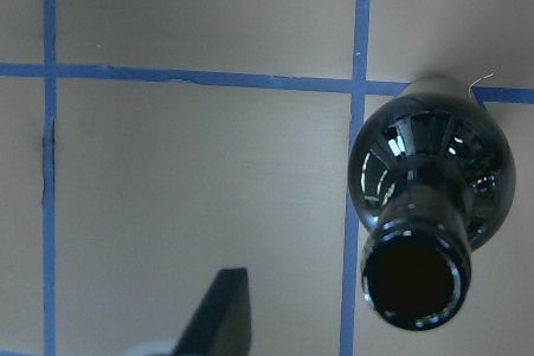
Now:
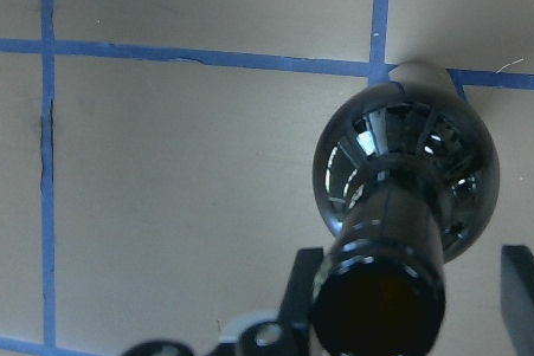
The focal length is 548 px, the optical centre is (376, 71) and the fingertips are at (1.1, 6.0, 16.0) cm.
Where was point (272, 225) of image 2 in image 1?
[263, 234]
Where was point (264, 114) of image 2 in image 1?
[255, 129]
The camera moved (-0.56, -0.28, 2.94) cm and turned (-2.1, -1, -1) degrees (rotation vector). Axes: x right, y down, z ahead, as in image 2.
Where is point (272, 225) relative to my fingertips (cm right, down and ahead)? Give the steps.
Same point in image 1: (263, 234)
Lens distortion: small
Corrected for the turn = (263, 234) rotated by (2.1, 1, 1) degrees = (271, 210)
Disparity in y = 210 − 225 = -15 px
Pixels from centre = 210 − 71 = 139 px
Depth = (focal length × move down − pixels from centre × move ahead) / disparity = (548 × (-0.28) − 139 × 2.94) / (-15) = (-153.44 − 408.66) / (-15) = -562.1 / (-15) = 37.5 cm
Right of the camera = (x − centre x) × depth / focal length = (272 − 376) × 37.5 / 548 = -7.1 cm
Down from the camera = (y − centre y) × depth / focal length = (225 − 71) × 37.5 / 548 = 10.5 cm
From the fingertips = (right, down, depth) − fingertips = (-7.1, 10.5, 37.5) − (1.1, 6.0, 16.0) = (-8.2, 4.5, 21.5) cm
Between the fingers? no
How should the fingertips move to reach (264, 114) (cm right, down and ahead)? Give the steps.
Same point in image 1: (255, 129)
Lens distortion: small
Corrected for the turn = (255, 129) rotated by (2.1, 1, 1) degrees = (265, 107)
Disparity in y = 107 − 114 = -7 px, too small to triangulate
Depth by eye ≈ 37.6 cm
Right of the camera = (x − centre x) × depth / focal length = (264 − 376) × 37.6 / 548 = -7.7 cm
Down from the camera = (y − centre y) × depth / focal length = (114 − 71) × 37.6 / 548 = 3.0 cm
From the fingertips = (right, down, depth) − fingertips = (-7.7, 3.0, 37.6) − (1.1, 6.0, 16.0) = (-8.8, -3.0, 21.6) cm
Between the fingers? no
